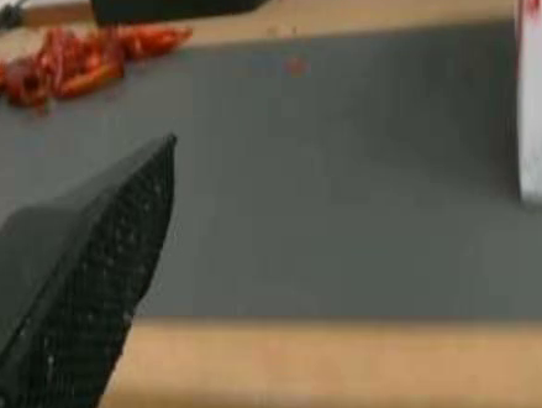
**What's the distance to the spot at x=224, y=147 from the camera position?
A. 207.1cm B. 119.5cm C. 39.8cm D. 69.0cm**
C

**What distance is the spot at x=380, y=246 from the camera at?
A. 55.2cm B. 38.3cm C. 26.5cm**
C

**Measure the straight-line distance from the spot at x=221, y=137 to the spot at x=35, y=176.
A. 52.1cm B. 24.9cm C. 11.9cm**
C

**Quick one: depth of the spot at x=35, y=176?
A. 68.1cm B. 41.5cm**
B

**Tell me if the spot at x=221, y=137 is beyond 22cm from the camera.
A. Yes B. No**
A

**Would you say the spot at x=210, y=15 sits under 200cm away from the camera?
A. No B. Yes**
B

